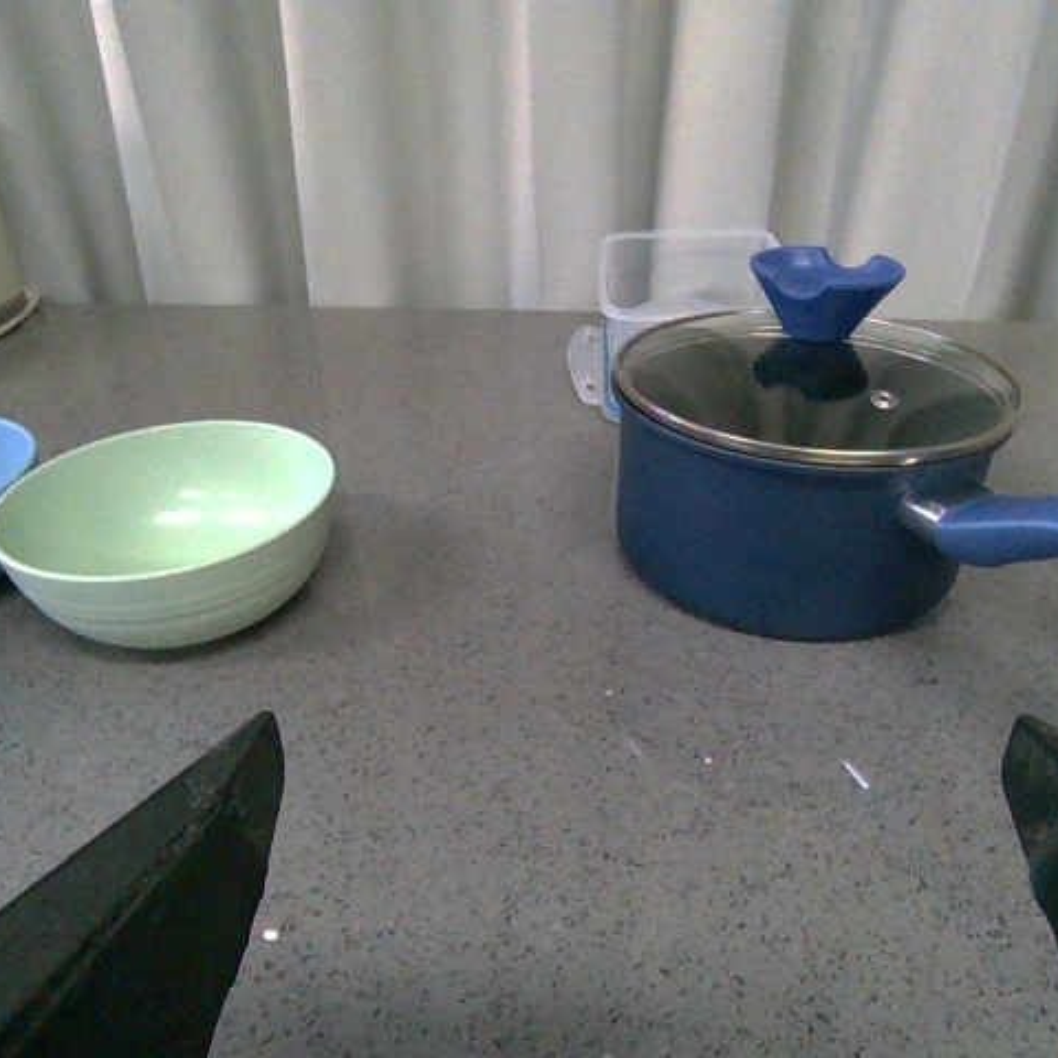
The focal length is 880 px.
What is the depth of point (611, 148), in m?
0.698
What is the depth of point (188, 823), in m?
0.079
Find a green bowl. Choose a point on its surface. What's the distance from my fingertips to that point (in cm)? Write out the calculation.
Where the fingertips would meet: pixel (623, 737), depth ≈ 10.0 cm
Green bowl: pixel (168, 532), depth ≈ 41.9 cm
Forward = object depth − fingertip depth = 41.9 − 10.0 = 31.9 cm
Right of the fingertips ≈ -19.3 cm
Down from the fingertips ≈ -2.6 cm
Total distance = √(forward² + right² + down²) = √(31.9² + (-19.3)² + (-2.6)²) = 37.4 cm
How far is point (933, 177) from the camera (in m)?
0.691
